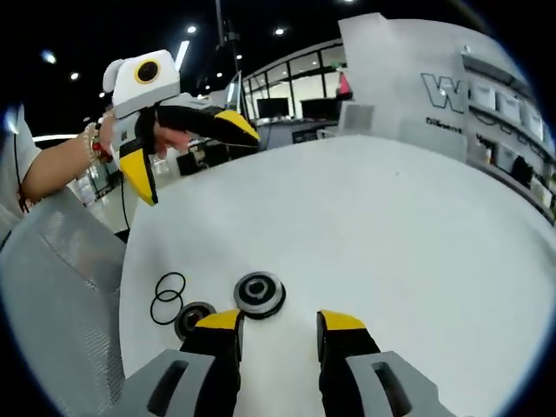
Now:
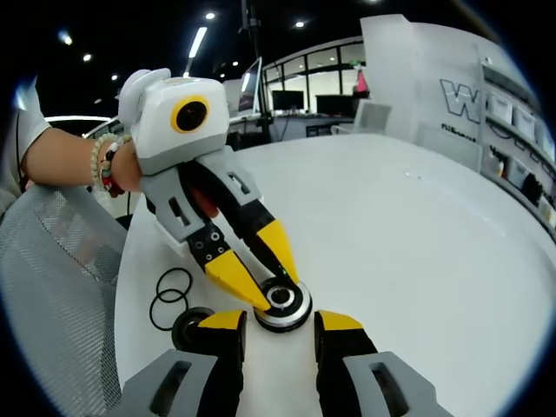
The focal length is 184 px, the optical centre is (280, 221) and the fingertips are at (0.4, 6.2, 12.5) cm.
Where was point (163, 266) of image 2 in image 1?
[160, 271]
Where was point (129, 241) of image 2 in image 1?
[128, 250]
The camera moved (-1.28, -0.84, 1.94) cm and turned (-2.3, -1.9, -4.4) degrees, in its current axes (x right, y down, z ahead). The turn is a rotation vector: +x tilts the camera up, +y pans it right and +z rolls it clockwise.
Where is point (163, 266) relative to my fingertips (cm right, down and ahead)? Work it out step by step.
In image 1: (160, 271)
Lens distortion: significant, but it mostly cancels in the depth
With the camera's turn undone = (160, 271) rotated by (2.3, 1.9, 4.4) degrees = (166, 253)
Shift in y = 253 − 266 = -13 px
Pixels from centre = 253 − 221 = 32 px
Depth = (focal length × move down − pixels from centre × move ahead) / shift = (184 × (-0.84) − 32 × 1.94) / (-13) = (-154.56 − 62.08) / (-13) = -216.64 / (-13) = 16.7 cm
Right of the camera ≈ -12.7 cm
Down from the camera ≈ 4.9 cm
Offset = (right, down, depth) − fingertips = (-12.7, 4.9, 16.7) − (0.4, 6.2, 12.5) = (-13.1, -1.3, 4.2) cm
Is that point where the fingertips would close? no
